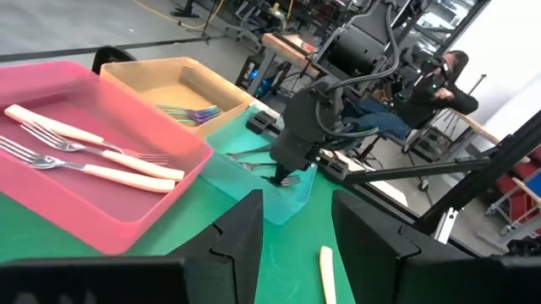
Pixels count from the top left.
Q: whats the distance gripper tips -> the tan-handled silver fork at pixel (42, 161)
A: Roughly 0.353 metres.
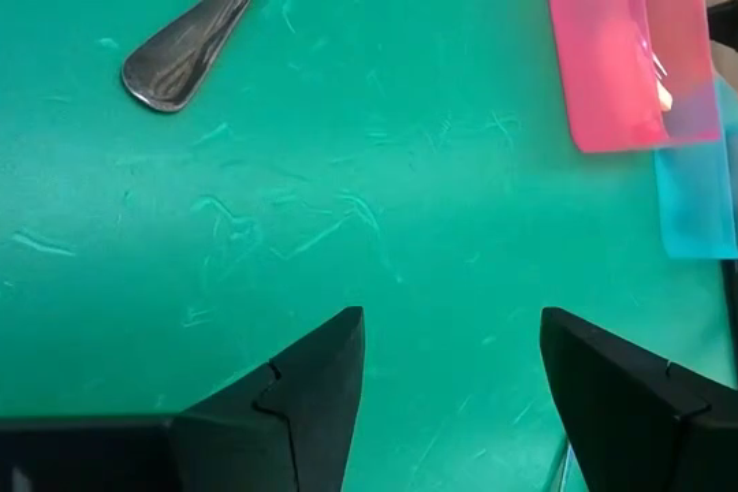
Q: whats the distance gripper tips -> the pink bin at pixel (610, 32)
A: Roughly 0.294 metres.
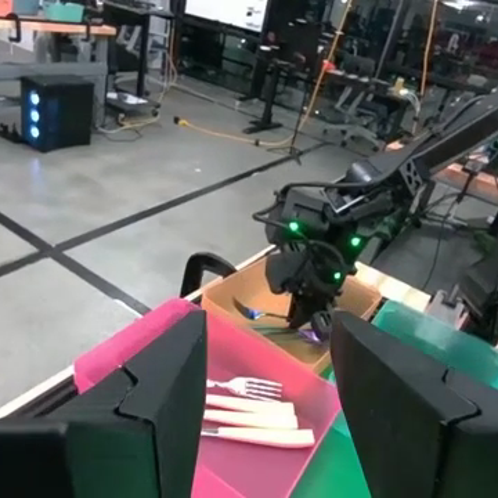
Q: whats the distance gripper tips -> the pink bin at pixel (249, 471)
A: Roughly 0.422 metres.
